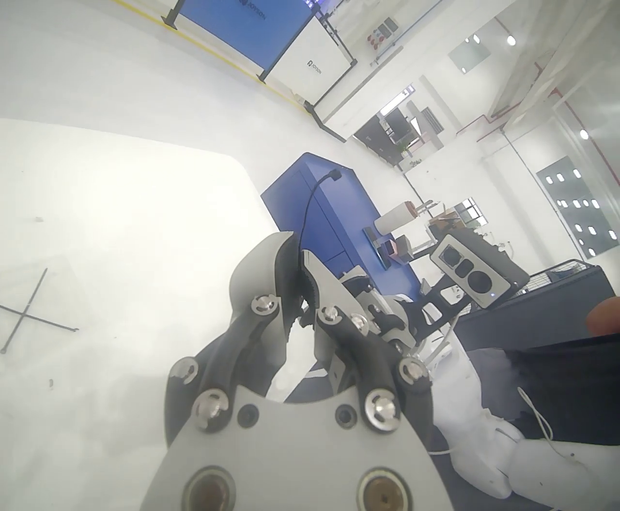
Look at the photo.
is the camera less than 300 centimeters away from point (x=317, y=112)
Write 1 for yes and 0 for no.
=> 0
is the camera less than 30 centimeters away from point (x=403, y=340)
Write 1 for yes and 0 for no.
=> 1
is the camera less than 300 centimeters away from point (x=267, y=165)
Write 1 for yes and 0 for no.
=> 1
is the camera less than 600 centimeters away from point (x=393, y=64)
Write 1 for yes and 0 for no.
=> 1
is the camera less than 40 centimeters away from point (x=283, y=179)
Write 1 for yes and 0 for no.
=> 0
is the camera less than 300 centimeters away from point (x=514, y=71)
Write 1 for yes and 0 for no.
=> 0
